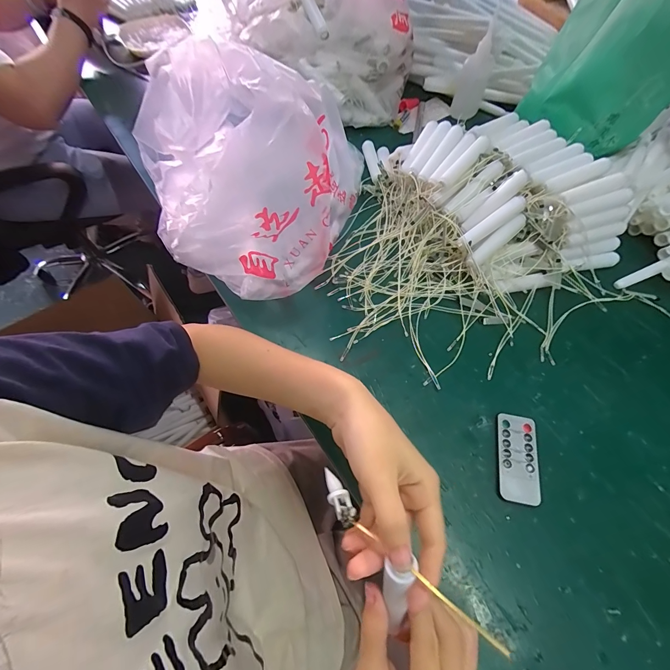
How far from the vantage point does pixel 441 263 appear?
433 millimetres

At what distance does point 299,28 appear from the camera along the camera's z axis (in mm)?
527

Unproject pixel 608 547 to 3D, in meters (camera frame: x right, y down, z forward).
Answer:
(0.251, 0.195, 0.306)

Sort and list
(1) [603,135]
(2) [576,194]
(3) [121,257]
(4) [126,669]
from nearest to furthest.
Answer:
1. (4) [126,669]
2. (2) [576,194]
3. (1) [603,135]
4. (3) [121,257]

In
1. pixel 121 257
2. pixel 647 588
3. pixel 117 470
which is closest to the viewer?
pixel 117 470

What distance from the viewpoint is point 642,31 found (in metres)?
0.40

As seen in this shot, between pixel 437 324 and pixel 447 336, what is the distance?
2.0cm

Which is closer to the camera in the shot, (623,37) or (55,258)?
(623,37)

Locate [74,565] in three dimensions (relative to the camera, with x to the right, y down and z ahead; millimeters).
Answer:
(-141, 125, 181)

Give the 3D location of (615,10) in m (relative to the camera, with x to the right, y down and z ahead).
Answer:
(0.355, -0.411, 0.422)

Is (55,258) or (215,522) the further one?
(55,258)

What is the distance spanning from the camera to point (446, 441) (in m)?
0.35

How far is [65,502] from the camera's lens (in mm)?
199

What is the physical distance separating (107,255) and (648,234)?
1.65m

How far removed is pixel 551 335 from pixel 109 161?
1.18 meters

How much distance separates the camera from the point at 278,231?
37.0 cm

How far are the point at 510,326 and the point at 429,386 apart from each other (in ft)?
0.44

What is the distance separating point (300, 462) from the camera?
0.61 metres

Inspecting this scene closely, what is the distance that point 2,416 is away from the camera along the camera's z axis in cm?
19.4

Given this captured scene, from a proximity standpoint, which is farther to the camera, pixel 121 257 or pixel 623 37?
pixel 121 257

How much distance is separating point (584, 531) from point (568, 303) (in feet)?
0.83

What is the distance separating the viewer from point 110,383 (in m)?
0.26

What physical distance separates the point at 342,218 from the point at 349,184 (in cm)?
5.0
